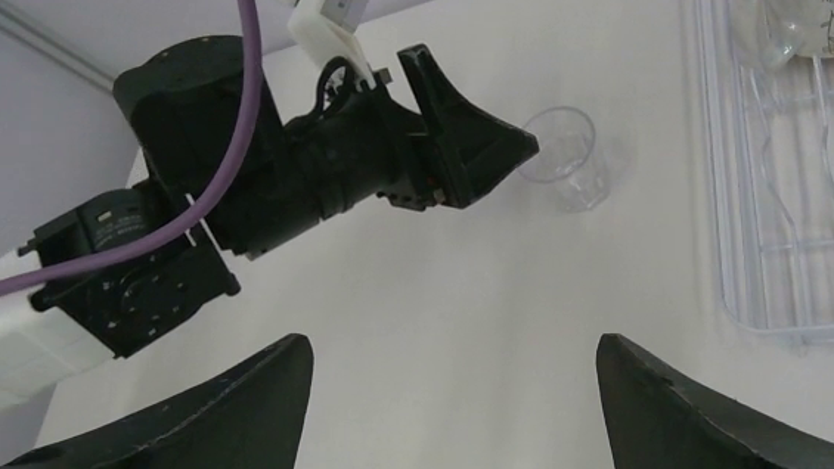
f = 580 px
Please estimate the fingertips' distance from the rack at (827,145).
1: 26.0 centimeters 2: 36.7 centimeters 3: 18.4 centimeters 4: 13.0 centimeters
2
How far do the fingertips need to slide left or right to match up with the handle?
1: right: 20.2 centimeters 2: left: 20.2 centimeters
1
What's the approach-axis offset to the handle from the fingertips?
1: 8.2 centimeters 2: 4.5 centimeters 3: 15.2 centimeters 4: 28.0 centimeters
4
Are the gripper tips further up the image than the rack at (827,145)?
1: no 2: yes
1
